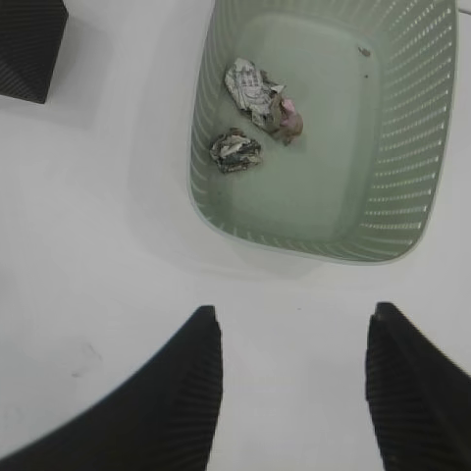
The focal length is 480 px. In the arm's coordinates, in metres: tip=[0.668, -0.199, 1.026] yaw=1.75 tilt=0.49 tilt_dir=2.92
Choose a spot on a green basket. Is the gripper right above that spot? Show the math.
Green basket: pixel (423, 129)
Going straight down, the gripper lands at: (220, 259)
Error right in the picture ≈ 0.135 m
Error up in the picture ≈ 0.090 m
Picture right, in the arm's axes = (cos(yaw), sin(yaw)) = (cos(1.75), sin(1.75)) = (-0.178, 0.984)
Picture up, in the arm's axes = (-sin(yaw), cos(yaw)) = (-0.984, -0.178)
Move = error right * picture right + error up * picture up = 0.135 * (-0.178, 0.984) + 0.090 * (-0.984, -0.178) = (-0.113, 0.117) m
Goal = tip + move = (0.668, -0.199) + (-0.113, 0.117) = (0.555, -0.082) m
Length of the move = sqrt((-0.113)^2 + 0.117^2) = 0.163 m
Lined up (within 0.02 m)? 0.163 >= 0.02, so no
